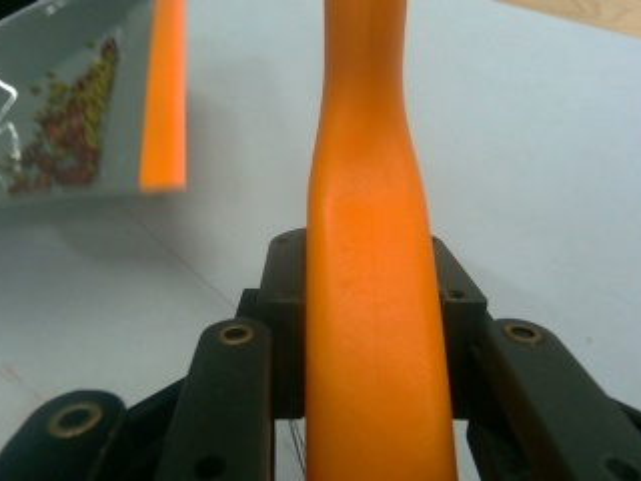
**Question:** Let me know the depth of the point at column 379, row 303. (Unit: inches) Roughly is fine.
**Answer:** 3 inches

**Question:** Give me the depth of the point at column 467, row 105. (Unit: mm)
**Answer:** 269 millimetres

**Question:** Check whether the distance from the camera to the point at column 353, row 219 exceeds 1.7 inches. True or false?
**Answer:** true

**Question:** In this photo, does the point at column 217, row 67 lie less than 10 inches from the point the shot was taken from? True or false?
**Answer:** false

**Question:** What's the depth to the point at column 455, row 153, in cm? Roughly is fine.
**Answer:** 25 centimetres

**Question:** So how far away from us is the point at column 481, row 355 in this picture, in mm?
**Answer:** 74 millimetres

